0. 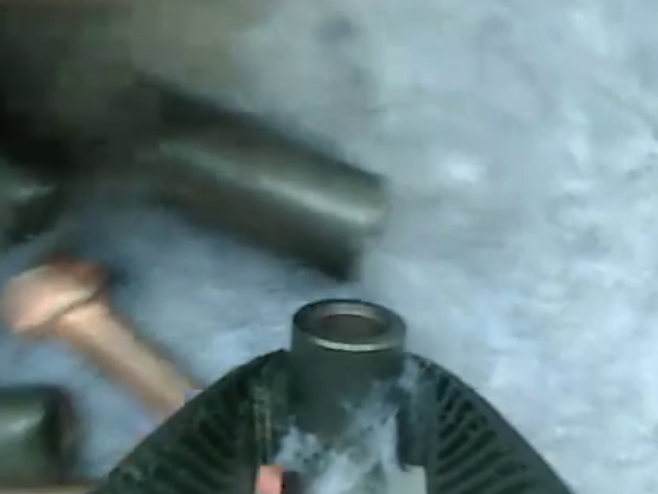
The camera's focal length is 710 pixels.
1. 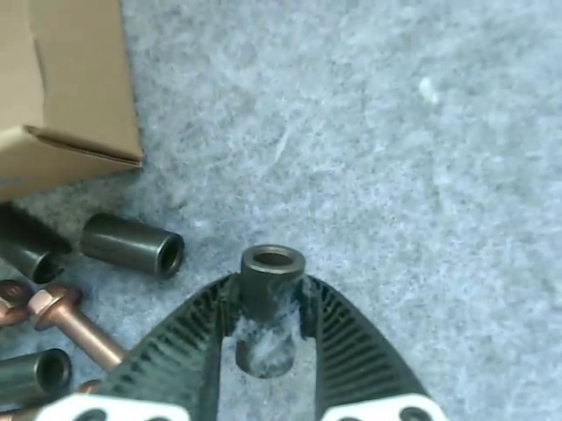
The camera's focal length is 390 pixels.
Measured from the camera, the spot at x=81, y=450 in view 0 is 0.143 m away.
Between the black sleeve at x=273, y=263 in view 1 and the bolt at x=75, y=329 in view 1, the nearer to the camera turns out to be the black sleeve.
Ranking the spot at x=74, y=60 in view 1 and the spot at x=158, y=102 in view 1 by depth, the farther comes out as the spot at x=158, y=102 in view 1.
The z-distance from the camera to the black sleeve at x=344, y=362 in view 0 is 0.107 m.
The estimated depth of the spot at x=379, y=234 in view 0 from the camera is 0.120 m.
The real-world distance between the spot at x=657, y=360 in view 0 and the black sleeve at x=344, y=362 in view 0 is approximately 0.055 m.
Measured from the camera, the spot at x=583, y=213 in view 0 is 0.113 m away.
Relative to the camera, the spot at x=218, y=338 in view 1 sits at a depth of 0.102 m.
